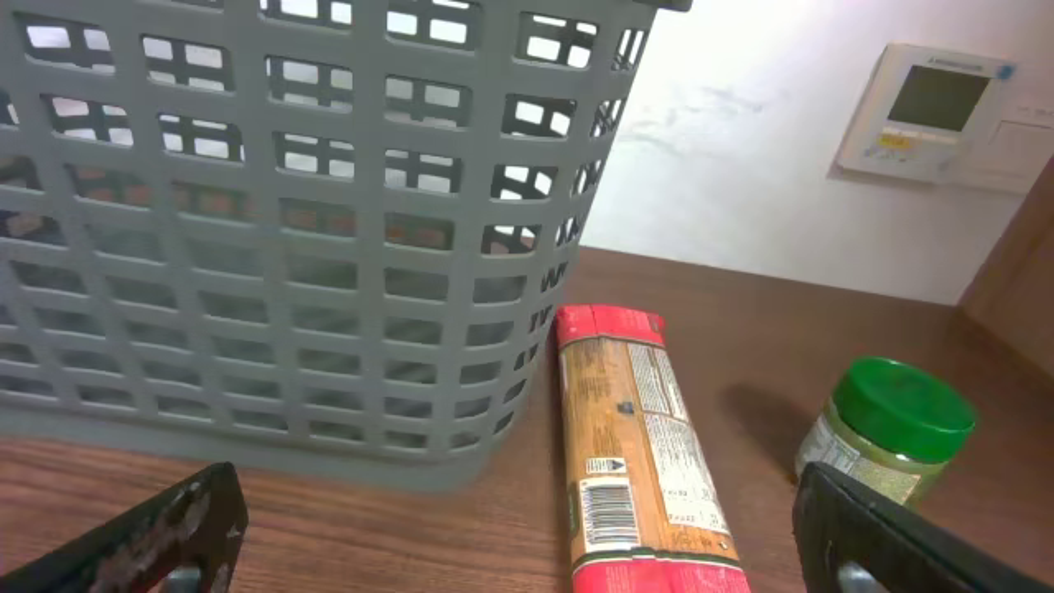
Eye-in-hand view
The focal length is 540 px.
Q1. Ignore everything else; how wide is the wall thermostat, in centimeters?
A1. 13.9 cm or so.

